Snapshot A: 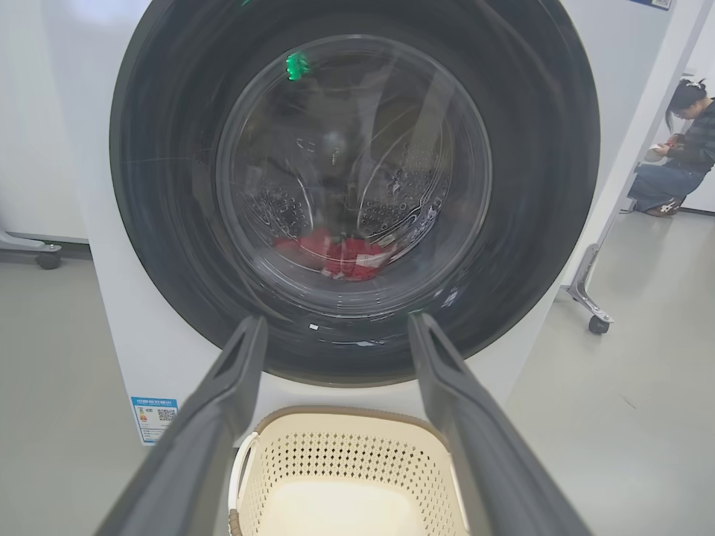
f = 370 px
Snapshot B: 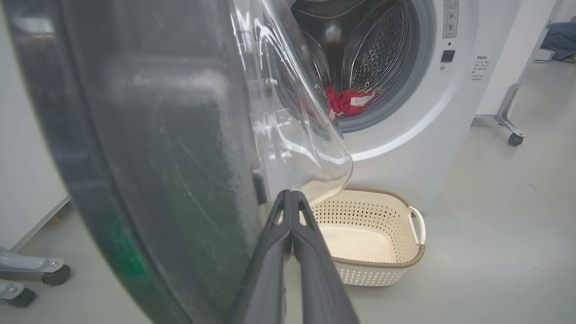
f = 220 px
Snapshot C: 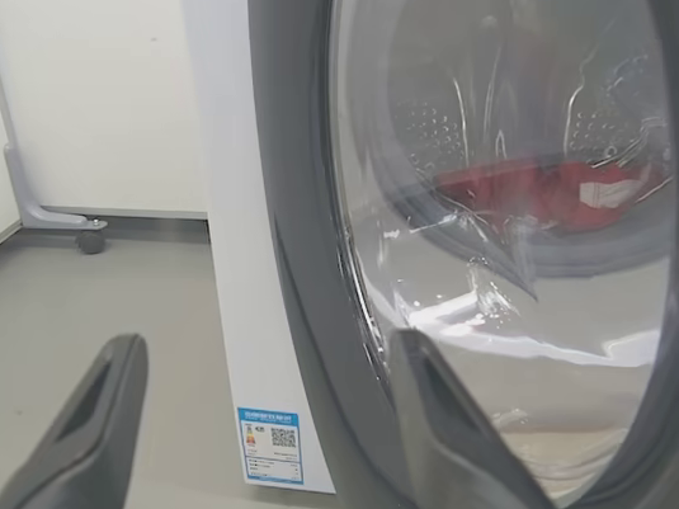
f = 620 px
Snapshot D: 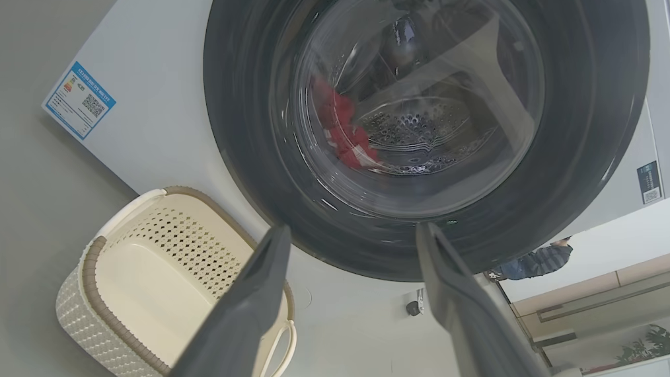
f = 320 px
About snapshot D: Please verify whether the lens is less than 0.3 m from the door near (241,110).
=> no
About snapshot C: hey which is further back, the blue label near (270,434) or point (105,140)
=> Point (105,140).
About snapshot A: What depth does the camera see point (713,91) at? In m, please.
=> Roughly 2.698 m from the viewpoint.
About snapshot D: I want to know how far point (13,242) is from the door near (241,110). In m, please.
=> About 0.335 m apart.
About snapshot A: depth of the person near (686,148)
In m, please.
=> It's about 2.725 m away.
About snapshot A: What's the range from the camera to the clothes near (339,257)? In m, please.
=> Approximately 0.512 m.
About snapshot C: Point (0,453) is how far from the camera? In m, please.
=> Its depth is about 0.740 m.
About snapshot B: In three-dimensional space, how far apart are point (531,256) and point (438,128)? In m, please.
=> ~0.458 m
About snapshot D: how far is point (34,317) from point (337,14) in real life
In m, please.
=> Estimated: 0.504 m.
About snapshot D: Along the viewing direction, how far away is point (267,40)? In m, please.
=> 0.356 m.
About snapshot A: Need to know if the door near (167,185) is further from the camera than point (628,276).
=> no
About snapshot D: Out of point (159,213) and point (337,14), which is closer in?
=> Point (337,14) is the nearer one.
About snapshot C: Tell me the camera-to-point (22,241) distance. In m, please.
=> Maybe 1.342 m.
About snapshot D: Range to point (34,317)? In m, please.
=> Around 0.378 m.
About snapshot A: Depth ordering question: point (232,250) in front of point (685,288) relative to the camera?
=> yes
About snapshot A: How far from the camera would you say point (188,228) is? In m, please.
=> About 0.375 m from the camera.
